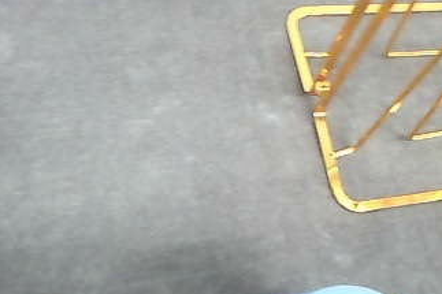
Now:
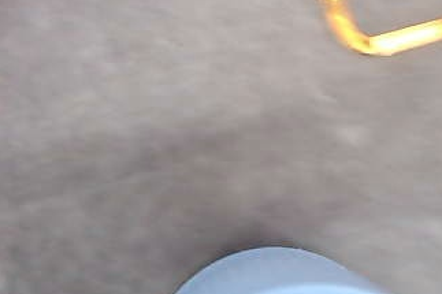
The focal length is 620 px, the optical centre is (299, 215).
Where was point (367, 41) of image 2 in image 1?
[354, 204]
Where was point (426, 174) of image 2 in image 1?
[388, 289]
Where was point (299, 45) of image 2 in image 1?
[312, 202]
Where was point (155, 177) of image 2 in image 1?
[216, 273]
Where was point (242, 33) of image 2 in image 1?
[278, 191]
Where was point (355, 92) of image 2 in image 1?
[345, 233]
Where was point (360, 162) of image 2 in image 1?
[347, 277]
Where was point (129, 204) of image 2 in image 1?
[198, 289]
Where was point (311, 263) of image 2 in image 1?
out of view
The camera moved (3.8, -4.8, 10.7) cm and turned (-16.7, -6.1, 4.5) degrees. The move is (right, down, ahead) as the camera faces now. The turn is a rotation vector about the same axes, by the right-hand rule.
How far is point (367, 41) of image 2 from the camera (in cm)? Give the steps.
Same point in image 1: (354, 204)
Lens distortion: small
Without the rotation = (354, 204) rotated by (16.7, 6.1, -4.5) degrees = (418, 8)
Shift in x = 418 - 367 = 51 px
Pixels from centre = 418 - 299 = 119 px
Depth = (focal length × move right - pixels from centre × move ahead) / shift = (620 × 3.8 - 119 × 10.7) / 51 = (2356 - 1273.3) / 51 = 1082.7 / 51 = 21.2 cm
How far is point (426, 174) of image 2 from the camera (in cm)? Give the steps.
Same point in image 1: (388, 289)
Lens distortion: small
Without the rotation = (388, 289) rotated by (16.7, 6.1, -4.5) degrees = (457, 96)
Shift in y = 96 - 174 = -78 px
Pixels from centre = 96 - 215 = -119 px
Depth = (focal length × move down - pixels from centre × move ahead) / shift = (620 × (-4.8) - (-119) × 10.7) / (-78) = (-2976 - (-1273.3)) / (-78) = -1702.7 / (-78) = 21.8 cm
